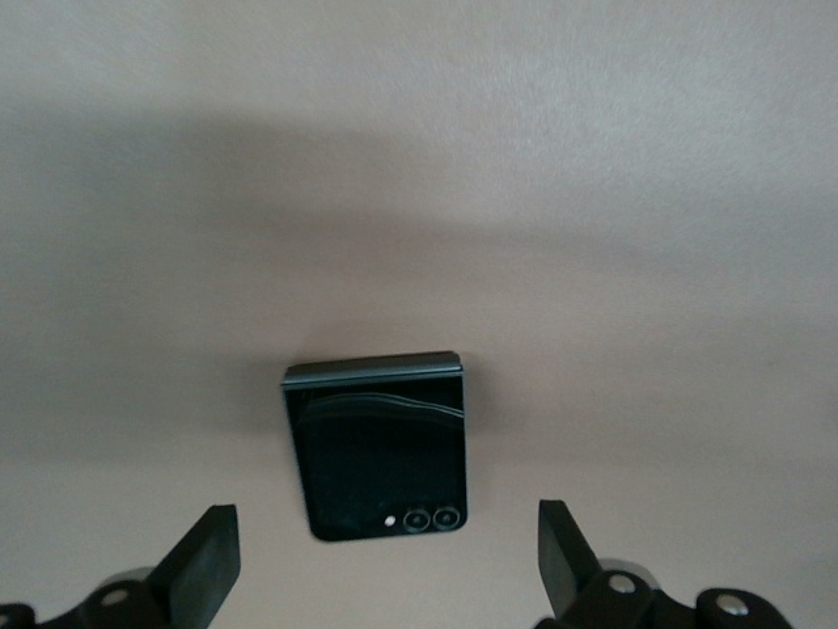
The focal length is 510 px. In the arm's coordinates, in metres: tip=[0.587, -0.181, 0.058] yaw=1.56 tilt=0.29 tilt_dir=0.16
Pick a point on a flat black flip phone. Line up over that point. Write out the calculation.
Flat black flip phone: pixel (377, 446)
Going straight down, the gripper lands at: (391, 427)
Offset right in the image ≈ -0.006 m
Offset up in the image ≈ -0.009 m
Image right, in the arm's axes = (cos(yaw), sin(yaw)) = (cos(1.56), sin(1.56)) = (0.011, 1.000)
Image up, in the arm's axes = (-sin(yaw), cos(yaw)) = (-1.000, 0.011)
Move = offset right × image right + offset up × image up = -0.006 × (0.011, 1.000) + (-0.009) × (-1.000, 0.011) = (0.009, -0.006) m
Goal = tip + move = (0.587, -0.181) + (0.009, -0.006) = (0.596, -0.187) m
Length of the move = √(0.009² + (-0.006)²) = 0.011 m
Lined up already (within 0.02 m)? 0.011 < 0.02, so yes
